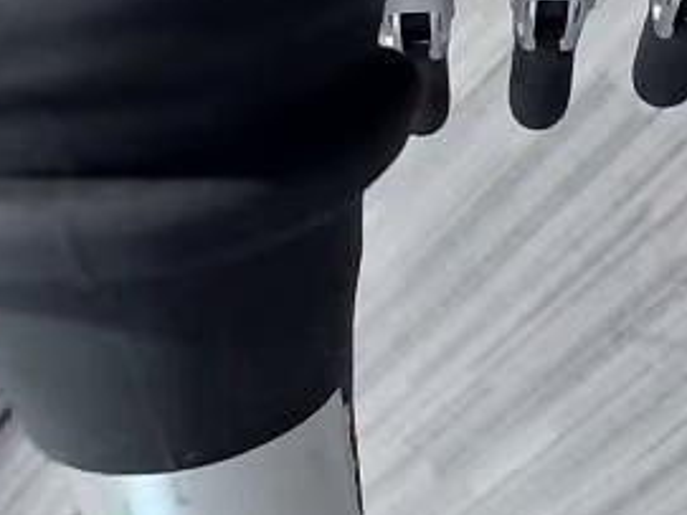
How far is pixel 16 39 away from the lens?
5.5 cm

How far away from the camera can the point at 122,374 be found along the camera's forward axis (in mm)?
74

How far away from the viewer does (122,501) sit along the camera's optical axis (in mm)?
82

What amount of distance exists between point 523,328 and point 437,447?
170 millimetres

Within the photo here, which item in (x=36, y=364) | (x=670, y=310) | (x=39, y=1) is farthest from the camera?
(x=670, y=310)

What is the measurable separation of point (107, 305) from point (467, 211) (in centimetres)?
91.0

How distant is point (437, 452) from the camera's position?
858 mm

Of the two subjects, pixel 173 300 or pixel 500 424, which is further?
pixel 500 424

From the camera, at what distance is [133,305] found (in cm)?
7.0

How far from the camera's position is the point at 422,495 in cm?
85.0

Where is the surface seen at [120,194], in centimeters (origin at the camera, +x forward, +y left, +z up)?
(6.4, 1.8, 0.5)

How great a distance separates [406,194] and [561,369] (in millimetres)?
381

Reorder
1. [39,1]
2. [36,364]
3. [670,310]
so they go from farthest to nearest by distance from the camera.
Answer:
[670,310]
[36,364]
[39,1]

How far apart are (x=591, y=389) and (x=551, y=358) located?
6.2 cm

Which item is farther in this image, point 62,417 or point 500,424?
point 500,424

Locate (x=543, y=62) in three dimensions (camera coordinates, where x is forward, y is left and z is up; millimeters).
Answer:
(164, -43, 42)

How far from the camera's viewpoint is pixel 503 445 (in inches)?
31.28

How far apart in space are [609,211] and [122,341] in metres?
0.794

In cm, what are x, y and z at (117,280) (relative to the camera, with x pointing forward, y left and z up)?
(6.7, 1.9, -0.2)

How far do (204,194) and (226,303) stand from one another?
0.040 ft

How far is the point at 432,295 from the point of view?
0.953 meters

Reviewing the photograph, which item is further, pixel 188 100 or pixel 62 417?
pixel 62 417

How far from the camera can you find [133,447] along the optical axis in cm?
7.9
